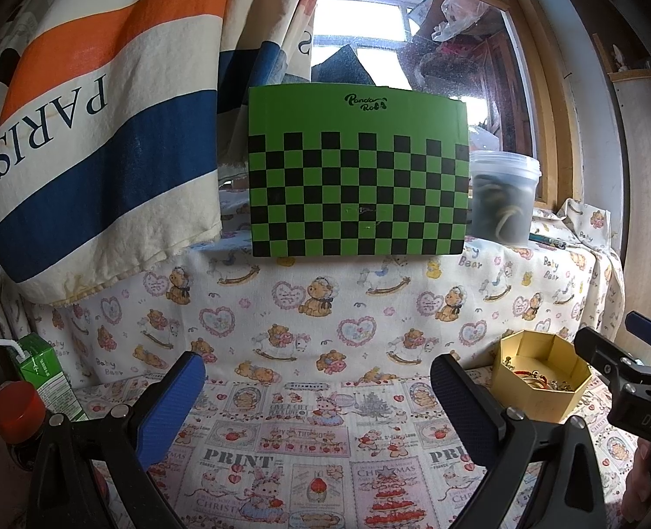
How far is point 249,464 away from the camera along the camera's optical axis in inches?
5.90

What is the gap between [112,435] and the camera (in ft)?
0.143

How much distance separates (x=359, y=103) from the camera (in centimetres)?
16.7

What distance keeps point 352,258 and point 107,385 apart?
0.335 metres

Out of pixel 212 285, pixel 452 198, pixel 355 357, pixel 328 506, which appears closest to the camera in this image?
pixel 328 506

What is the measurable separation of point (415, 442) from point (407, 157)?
0.738 feet

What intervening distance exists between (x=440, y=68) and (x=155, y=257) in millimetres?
1711

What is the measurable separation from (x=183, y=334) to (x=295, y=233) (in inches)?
6.19

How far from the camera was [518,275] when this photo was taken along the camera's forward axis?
0.789 feet

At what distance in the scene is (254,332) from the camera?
0.237 m

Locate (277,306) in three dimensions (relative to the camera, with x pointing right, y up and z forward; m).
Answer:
(-0.043, -0.037, 0.231)

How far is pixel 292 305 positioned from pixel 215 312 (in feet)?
0.241

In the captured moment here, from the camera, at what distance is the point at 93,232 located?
0.154 meters

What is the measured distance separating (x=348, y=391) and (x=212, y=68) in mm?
314

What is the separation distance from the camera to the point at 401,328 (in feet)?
0.817

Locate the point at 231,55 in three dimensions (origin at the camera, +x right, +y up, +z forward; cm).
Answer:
(-8.4, 19.6, 18.1)

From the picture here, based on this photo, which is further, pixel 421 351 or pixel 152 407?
pixel 421 351

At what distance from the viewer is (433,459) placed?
15.4 cm

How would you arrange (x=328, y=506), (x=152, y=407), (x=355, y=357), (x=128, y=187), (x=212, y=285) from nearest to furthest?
1. (x=152, y=407)
2. (x=328, y=506)
3. (x=128, y=187)
4. (x=212, y=285)
5. (x=355, y=357)

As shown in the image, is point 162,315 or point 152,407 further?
point 162,315

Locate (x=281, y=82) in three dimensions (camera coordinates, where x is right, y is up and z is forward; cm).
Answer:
(-4.5, 19.9, 24.0)

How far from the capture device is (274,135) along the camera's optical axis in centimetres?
17.2

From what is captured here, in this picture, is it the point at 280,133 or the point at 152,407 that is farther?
the point at 280,133
